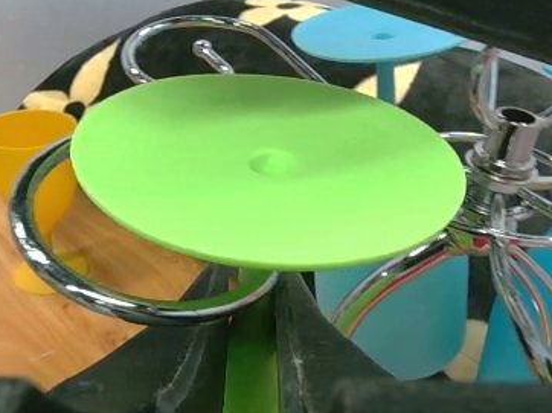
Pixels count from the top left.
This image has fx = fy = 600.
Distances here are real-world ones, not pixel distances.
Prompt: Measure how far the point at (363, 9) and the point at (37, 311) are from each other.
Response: 17.9 inches

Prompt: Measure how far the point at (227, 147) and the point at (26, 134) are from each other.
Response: 20.4 inches

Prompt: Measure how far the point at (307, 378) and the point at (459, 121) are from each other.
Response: 15.0 inches

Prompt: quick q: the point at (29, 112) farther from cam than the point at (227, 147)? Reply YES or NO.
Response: YES

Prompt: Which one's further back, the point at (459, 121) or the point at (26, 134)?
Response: The point at (26, 134)

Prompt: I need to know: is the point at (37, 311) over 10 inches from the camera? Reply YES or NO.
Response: YES

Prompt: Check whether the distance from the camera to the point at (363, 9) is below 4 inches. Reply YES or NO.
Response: NO

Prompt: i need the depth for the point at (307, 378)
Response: 3.1 inches

